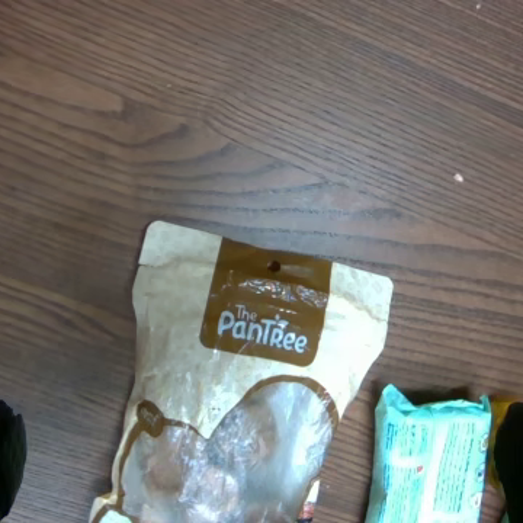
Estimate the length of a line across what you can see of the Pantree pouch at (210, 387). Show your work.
True span ≈ 12.8 cm
Edges: (135, 373), (342, 412)
Apparent span = √((342 - 135)² + (412 - 373)²) = 211 px
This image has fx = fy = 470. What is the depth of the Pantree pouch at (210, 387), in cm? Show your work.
Depth = focal length × true span / apparent span = 470 × 12.8 / 211 = 28.5 cm
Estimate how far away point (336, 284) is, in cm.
28.7
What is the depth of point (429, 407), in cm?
29.1
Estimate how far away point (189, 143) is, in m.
0.287
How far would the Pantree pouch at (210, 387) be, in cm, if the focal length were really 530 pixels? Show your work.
Depth = focal length × true span / apparent span = 530 × 12.8 / 211 = 32.2 cm
